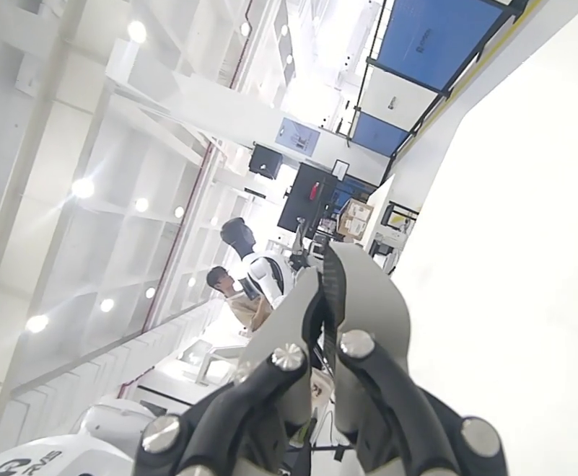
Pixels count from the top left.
What's the camera's distance to the point at (549, 463)?
A: 9 centimeters
B: 18 centimeters
C: 39 centimeters
B
How far from the point at (29, 22) is the point at (549, 463)?
A: 867 centimeters
B: 92 centimeters
C: 410 centimeters
D: 194 centimeters
C
When you look at this picture and think about how far things are from the camera, which would you say is nearer, the point at (228, 153) or the point at (281, 425)?
A: the point at (281, 425)
B: the point at (228, 153)
A
